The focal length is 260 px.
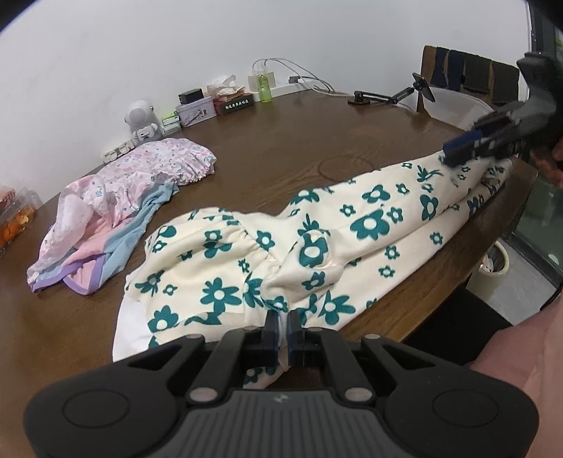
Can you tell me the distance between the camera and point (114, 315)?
219 mm

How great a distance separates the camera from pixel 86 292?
0.774 feet

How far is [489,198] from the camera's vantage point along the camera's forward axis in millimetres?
267

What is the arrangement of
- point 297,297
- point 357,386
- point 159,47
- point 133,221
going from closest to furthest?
1. point 357,386
2. point 297,297
3. point 133,221
4. point 159,47

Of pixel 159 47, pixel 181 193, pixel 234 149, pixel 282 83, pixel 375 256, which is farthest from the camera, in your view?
pixel 282 83

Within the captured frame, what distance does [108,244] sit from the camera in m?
0.279

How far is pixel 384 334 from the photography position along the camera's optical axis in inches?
6.70

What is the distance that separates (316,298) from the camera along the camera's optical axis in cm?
17.6

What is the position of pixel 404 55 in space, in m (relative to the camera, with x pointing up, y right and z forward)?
(0.816, 0.560, 0.932)

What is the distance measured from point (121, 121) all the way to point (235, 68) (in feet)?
1.235

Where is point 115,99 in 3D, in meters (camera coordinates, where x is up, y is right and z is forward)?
(0.382, -0.473, 0.583)

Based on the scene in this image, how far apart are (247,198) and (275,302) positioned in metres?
0.191

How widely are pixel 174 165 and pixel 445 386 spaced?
465 mm

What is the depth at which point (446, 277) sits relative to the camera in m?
0.196

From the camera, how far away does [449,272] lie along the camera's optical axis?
0.653ft

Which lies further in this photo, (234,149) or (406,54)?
(406,54)

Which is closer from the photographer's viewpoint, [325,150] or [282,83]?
[325,150]

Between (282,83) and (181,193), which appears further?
(282,83)

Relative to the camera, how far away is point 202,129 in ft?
2.018

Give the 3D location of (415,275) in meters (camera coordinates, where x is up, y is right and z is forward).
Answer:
(-0.038, 0.115, 0.205)

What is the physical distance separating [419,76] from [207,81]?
60.5cm

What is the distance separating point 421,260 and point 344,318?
3.55 inches

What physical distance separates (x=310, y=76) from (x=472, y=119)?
560 mm
